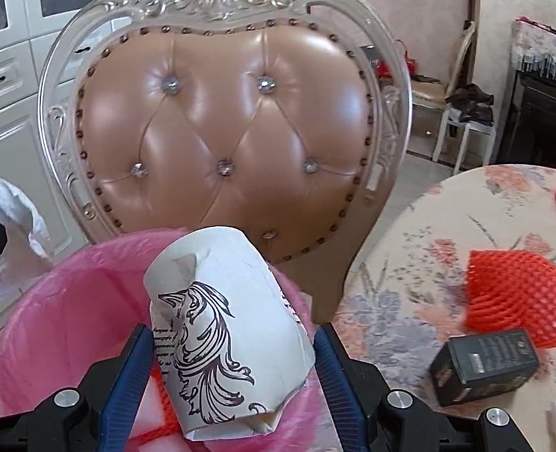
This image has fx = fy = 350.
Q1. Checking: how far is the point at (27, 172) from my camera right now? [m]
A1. 1.021

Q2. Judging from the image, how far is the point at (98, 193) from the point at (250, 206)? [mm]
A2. 231

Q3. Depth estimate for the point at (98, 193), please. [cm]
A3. 47.0

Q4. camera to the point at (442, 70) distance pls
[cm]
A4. 319.5

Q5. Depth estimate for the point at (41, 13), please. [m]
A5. 0.841

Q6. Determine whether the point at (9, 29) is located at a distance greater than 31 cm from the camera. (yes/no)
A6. yes

